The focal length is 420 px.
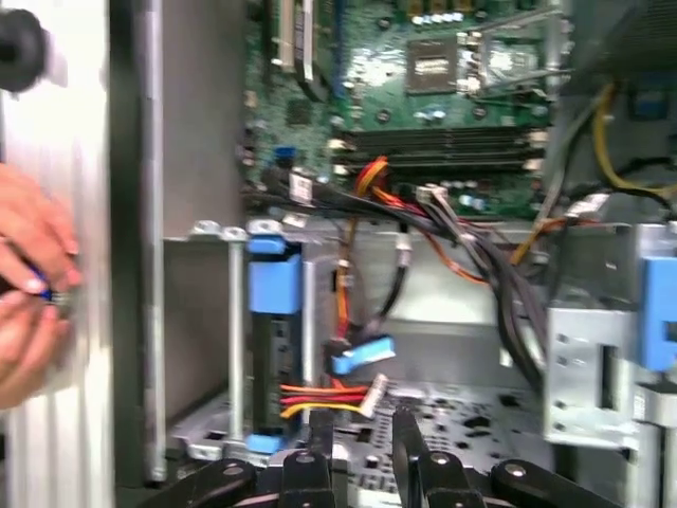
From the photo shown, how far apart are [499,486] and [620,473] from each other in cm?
12.7

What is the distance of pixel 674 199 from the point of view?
0.27 m

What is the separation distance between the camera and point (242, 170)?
1.186ft

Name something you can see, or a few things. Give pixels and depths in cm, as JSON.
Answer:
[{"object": "white plug", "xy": [372, 395], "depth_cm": 23.1}, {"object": "case wall", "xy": [201, 138], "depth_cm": 30.1}, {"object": "disk", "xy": [272, 319], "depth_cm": 22.2}, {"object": "blue plug", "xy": [362, 355], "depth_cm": 18.1}]

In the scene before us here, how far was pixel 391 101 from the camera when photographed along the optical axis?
0.34m

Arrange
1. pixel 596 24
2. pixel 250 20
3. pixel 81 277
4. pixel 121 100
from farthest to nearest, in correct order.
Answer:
pixel 81 277 > pixel 250 20 > pixel 596 24 > pixel 121 100

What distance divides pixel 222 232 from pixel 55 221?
296mm

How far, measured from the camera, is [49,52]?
0.43m

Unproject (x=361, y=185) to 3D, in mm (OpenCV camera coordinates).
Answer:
(17, -49, 281)

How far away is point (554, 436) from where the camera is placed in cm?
18.7

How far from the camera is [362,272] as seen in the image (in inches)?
14.33

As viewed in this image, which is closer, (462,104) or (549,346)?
(549,346)

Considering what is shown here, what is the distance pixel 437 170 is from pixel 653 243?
0.16 meters

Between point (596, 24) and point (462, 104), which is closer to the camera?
point (596, 24)

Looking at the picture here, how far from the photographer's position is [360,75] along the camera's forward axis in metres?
0.34

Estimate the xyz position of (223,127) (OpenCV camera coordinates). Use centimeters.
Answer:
(-8.9, -10.3, 33.0)

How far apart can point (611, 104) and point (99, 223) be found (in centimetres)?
46.6

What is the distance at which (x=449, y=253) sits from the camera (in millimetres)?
345
